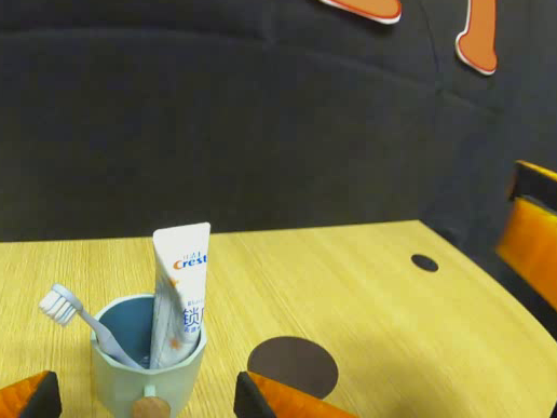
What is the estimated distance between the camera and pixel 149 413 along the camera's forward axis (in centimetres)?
16.4

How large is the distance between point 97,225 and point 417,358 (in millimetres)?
468

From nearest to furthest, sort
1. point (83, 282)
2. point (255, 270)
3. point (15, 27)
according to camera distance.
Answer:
1. point (15, 27)
2. point (83, 282)
3. point (255, 270)

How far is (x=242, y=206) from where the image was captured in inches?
20.66

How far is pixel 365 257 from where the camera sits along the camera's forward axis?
57.0cm

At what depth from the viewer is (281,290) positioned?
43.6cm

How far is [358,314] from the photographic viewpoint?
41.8 cm

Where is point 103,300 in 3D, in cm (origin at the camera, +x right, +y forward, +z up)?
(-18.9, 33.4, -11.8)

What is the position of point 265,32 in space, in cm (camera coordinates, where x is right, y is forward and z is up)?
(0.4, 38.2, 24.3)

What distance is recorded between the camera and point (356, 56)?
46.5 cm

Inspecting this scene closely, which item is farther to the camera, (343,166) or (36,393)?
(343,166)

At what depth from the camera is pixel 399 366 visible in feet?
1.105

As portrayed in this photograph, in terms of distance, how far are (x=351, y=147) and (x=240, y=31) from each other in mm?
269

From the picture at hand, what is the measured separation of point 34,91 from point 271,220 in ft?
1.345

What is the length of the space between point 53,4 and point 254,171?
360 mm

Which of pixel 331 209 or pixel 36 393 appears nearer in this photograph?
pixel 36 393

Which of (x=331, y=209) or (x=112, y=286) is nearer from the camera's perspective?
(x=112, y=286)

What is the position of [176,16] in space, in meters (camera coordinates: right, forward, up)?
(-0.091, 0.326, 0.249)

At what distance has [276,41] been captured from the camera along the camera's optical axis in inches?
15.54

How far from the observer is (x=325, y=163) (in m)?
0.549

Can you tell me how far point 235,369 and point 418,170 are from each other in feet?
1.779

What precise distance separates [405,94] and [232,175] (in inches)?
12.90

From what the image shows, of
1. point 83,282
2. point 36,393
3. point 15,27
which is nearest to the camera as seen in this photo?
point 36,393
